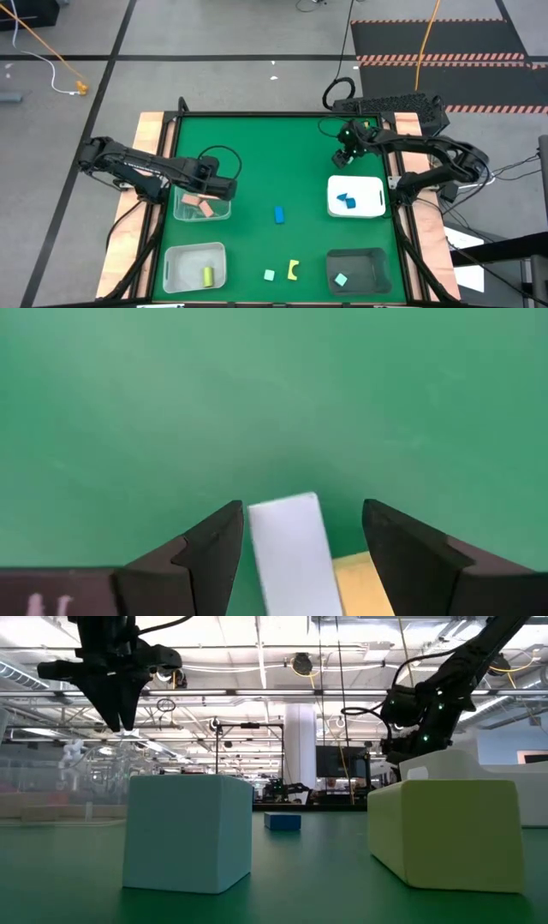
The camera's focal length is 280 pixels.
> What's the left-right separation from the fingertips to the pale block at x=287, y=548? [centimeters] Digits only. Count right as positive.
-0.6
> Depth estimate for the yellowish block at x=364, y=581, please. [centimeters] Digits only.
10.8
> What's the lateral misalignment of the yellowish block at x=364, y=581 relative to the jaws? [centimeters] Digits only. Use signs: + is right.
2.4
